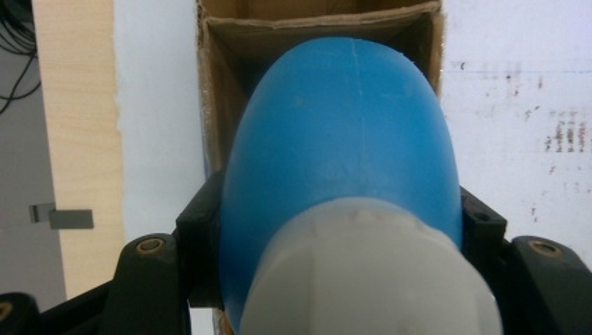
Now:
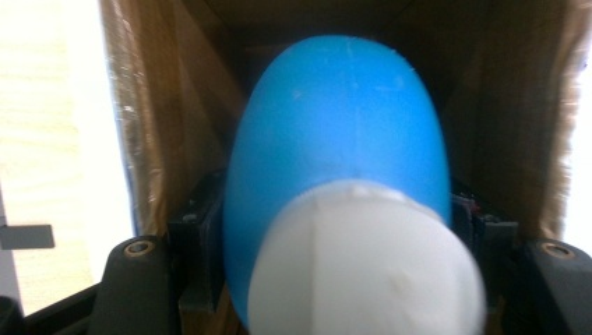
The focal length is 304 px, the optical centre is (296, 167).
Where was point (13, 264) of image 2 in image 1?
[58, 242]
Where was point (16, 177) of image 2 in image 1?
[65, 171]
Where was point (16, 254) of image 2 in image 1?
[61, 233]
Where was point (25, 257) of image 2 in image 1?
[69, 236]
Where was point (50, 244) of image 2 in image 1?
[90, 226]
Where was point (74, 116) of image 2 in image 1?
[116, 122]
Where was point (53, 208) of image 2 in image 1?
[95, 196]
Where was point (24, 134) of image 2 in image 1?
[75, 136]
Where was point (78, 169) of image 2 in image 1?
[117, 165]
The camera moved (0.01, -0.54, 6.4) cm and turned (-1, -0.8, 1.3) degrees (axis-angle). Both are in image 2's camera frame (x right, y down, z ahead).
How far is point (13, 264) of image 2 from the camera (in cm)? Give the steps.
In image 1: (58, 242)
Lens distortion: small
Corrected for the turn = (58, 242) rotated by (1, 0.8, -1.3) degrees = (67, 241)
Parallax in x = 67 - 13 = 54 px
Pixels from centre = 67 - 296 = -229 px
Depth = (focal length × move right - pixels from centre × move ahead) / parallax = (304 × 0.01 - (-229) × 6.4) / 54 = (3.04 - (-1465.6)) / 54 = 1468.64 / 54 = 27.2 cm
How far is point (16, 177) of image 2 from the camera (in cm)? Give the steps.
In image 1: (65, 171)
Lens distortion: small
Corrected for the turn = (65, 171) rotated by (1, 0.8, -1.3) degrees = (72, 171)
Parallax in x = 72 - 16 = 56 px
Pixels from centre = 72 - 296 = -224 px
Depth = (focal length × move right - pixels from centre × move ahead) / parallax = (304 × 0.01 - (-224) × 6.4) / 56 = (3.04 - (-1433.6)) / 56 = 1436.64 / 56 = 25.7 cm
